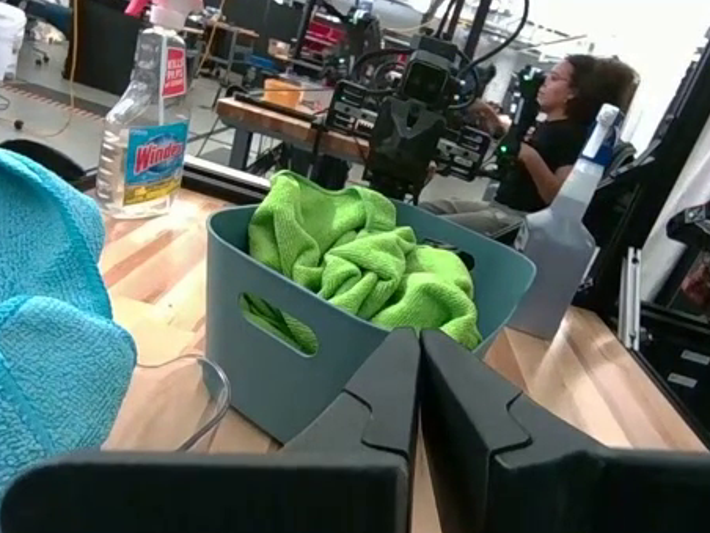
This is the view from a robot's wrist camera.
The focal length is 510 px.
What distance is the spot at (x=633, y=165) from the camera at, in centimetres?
70.0
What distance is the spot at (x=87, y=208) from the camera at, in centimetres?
22.8
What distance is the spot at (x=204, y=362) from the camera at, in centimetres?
36.5
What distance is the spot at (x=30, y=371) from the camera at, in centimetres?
15.2
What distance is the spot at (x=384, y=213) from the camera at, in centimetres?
43.3
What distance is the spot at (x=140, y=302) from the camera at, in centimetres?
45.1
